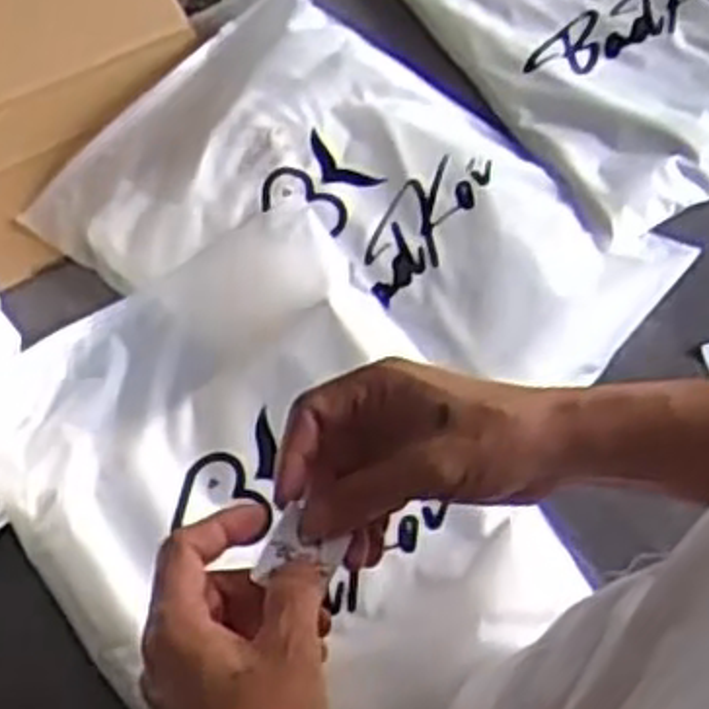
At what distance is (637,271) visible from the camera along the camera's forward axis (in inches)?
32.31

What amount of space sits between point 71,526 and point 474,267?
29.9cm

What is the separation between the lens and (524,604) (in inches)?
27.03

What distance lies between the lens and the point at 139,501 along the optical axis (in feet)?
2.404

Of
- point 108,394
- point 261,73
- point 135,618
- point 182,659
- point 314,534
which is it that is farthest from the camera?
point 261,73

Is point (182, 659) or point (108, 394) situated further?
point (108, 394)

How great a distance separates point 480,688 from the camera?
0.586 m

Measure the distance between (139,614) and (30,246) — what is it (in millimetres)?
271

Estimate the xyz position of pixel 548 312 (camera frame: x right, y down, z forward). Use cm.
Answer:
(12.3, -2.7, 79.4)

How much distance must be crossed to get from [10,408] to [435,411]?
0.994 feet

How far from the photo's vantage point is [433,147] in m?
0.847

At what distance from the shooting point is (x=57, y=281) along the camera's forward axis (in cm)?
81.9

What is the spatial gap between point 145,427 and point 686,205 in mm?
390

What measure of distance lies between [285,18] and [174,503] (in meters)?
0.372

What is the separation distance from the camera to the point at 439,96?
86.6 cm

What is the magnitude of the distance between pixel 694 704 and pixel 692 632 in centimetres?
5.8

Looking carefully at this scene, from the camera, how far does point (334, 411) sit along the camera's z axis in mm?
564

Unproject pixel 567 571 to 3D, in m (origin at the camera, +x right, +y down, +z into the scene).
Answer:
(0.118, 0.120, 0.694)

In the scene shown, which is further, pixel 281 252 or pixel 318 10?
pixel 318 10

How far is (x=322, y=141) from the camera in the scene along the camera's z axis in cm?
85.2

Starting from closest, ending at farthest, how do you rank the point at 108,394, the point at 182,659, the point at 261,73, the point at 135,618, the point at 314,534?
1. the point at 182,659
2. the point at 314,534
3. the point at 135,618
4. the point at 108,394
5. the point at 261,73

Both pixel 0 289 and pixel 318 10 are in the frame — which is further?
pixel 318 10

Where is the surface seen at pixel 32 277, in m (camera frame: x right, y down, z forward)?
(-0.214, -0.051, 0.828)
